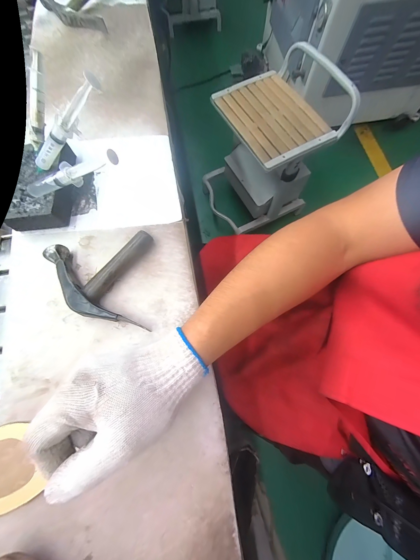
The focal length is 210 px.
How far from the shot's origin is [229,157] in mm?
1009

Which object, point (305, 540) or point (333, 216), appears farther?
point (305, 540)

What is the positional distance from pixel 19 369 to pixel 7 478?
0.106m

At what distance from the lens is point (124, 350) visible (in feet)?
0.856

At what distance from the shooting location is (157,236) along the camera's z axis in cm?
30.6

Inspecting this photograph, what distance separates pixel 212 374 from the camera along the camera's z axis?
25.9 cm

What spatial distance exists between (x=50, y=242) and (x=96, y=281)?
0.374 ft

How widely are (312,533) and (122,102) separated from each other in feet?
4.937

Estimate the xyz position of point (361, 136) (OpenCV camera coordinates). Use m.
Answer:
(0.903, -0.855, 1.257)

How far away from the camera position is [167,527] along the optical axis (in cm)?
21.2

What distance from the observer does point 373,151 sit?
1252mm

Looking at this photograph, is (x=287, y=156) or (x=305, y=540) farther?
(x=305, y=540)

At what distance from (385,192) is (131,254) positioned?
28.8cm

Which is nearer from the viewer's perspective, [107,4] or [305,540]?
[107,4]

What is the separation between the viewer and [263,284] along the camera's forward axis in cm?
22.0

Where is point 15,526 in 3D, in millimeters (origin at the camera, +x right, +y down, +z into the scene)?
(-194, 245, 209)

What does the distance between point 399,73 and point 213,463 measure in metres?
1.667

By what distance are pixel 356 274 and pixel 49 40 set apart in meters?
0.744

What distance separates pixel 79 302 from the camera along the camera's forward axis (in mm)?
256

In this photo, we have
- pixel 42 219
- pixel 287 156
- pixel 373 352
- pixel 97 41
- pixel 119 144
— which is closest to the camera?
pixel 373 352

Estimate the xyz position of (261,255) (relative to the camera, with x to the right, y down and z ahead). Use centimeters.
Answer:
(5.7, -2.7, 23.7)

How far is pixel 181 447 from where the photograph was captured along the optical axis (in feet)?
0.763

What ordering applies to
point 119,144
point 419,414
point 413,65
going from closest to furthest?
point 419,414, point 119,144, point 413,65
